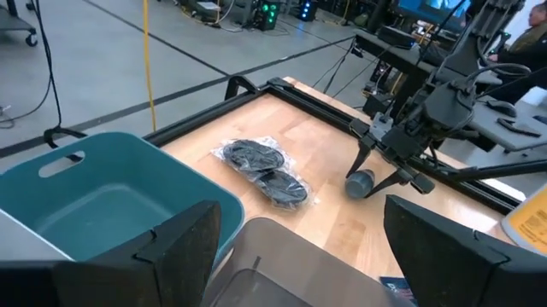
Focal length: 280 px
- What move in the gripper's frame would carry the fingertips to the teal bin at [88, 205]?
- left 234 mm, down 112 mm and forward 189 mm
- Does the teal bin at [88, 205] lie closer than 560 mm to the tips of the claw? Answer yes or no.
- yes
